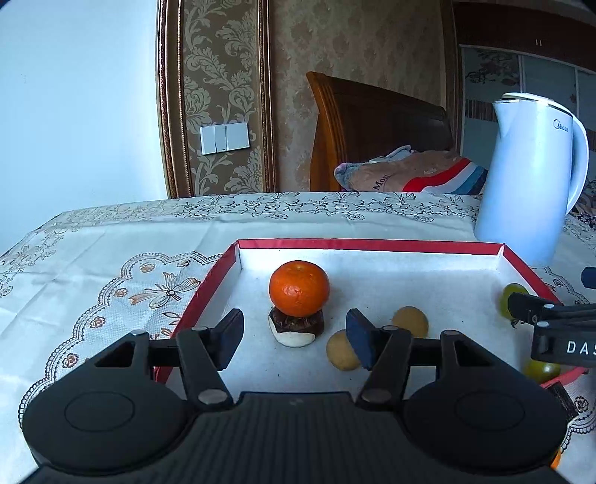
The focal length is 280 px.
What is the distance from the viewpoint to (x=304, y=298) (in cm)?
18.4

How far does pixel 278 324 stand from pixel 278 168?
0.98 metres

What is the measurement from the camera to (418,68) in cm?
169.6

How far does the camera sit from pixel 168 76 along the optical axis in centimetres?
63.5

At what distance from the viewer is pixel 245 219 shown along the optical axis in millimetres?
433

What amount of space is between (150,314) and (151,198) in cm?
66.0

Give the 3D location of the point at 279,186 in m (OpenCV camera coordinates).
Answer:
(-0.064, -0.252, 1.134)

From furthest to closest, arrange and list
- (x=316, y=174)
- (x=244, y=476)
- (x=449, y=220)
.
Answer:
(x=316, y=174), (x=449, y=220), (x=244, y=476)

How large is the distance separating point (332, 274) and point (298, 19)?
3.867ft

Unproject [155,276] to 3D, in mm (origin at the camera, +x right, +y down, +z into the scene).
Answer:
(-161, 34, 295)

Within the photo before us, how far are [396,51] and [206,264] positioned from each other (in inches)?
75.35

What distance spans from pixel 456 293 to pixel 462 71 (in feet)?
12.46

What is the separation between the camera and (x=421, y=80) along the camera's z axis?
1.77 metres

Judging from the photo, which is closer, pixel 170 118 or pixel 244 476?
pixel 244 476

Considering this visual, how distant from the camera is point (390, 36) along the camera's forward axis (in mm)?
1351

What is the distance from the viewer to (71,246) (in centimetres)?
36.6

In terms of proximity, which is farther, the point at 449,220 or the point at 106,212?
the point at 106,212

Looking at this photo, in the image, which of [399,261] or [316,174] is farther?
[316,174]

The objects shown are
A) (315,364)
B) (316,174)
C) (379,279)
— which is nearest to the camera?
(315,364)

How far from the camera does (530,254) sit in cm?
28.4

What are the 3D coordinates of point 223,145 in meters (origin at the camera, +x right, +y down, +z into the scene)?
(-0.234, -0.335, 0.849)

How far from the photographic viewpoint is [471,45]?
89.28 inches

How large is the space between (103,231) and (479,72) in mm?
3964
